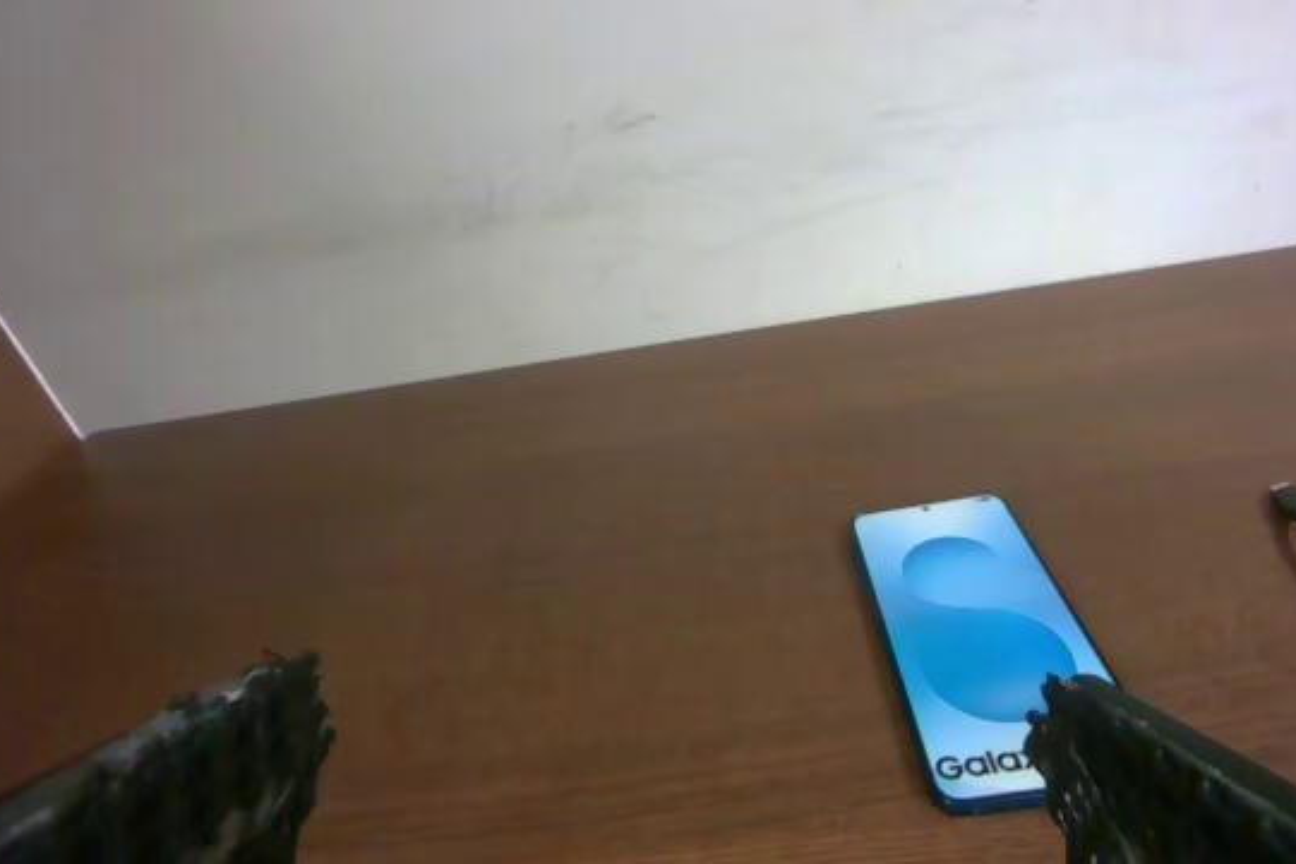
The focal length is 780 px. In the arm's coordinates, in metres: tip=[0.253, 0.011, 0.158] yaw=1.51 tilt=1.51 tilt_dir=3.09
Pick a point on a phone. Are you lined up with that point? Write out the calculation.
Phone: pixel (985, 627)
Where the gripper would land if lowered vertically: below the image
Offset right in the image ≈ 0.088 m
Offset up in the image ≈ 0.165 m
Image right, in the arm's axes = (cos(yaw), sin(yaw)) = (cos(1.51), sin(1.51)) = (0.061, 0.998)
Image up, in the arm's axes = (-sin(yaw), cos(yaw)) = (-0.998, 0.061)
Move = offset right · image right + offset up · image up = 0.088 · (0.061, 0.998) + 0.165 · (-0.998, 0.061) = (-0.159, 0.098) m
Target = tip + move = (0.253, 0.011) + (-0.159, 0.098) = (0.094, 0.109) m
Distance to move = √((-0.159)² + 0.098²) = 0.187 m
Lined up (within 0.02 m)? 0.187 ≥ 0.02, so no
